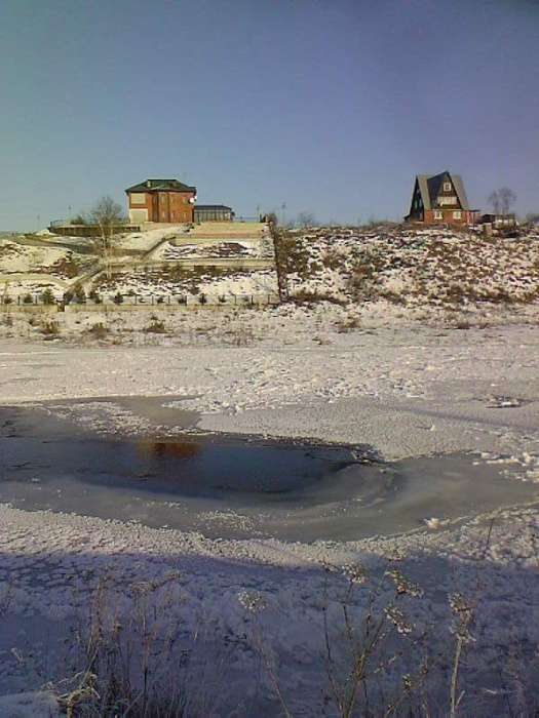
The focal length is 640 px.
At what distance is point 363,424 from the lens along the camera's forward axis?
32.0ft

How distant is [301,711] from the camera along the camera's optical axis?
342 cm

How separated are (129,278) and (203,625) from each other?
3316cm

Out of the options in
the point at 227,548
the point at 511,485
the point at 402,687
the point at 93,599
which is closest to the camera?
the point at 402,687

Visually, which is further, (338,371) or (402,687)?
(338,371)

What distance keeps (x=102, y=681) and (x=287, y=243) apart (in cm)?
4095

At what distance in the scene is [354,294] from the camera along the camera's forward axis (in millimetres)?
33281

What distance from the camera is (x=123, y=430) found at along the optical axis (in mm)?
9797

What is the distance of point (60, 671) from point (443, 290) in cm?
3225

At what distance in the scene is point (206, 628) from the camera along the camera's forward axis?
4184 mm

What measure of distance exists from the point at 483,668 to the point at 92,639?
222 centimetres

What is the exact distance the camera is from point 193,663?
3.80m

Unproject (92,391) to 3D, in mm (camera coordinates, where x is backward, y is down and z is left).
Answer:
(-13016, 654, 3571)

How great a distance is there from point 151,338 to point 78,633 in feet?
64.8

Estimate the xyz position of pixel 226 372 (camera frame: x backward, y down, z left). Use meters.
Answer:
(-14.95, 0.32, 1.00)

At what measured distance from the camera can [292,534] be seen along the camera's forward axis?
225 inches

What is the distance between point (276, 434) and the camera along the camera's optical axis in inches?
367

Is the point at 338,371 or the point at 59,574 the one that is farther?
the point at 338,371

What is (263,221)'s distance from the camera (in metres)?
56.9

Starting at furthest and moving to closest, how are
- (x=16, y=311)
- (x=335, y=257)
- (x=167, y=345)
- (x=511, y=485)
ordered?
1. (x=335, y=257)
2. (x=16, y=311)
3. (x=167, y=345)
4. (x=511, y=485)

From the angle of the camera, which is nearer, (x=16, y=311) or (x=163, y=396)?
(x=163, y=396)

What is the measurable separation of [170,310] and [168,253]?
13.5m

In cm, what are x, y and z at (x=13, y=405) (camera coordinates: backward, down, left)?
(-1181, 86, 469)
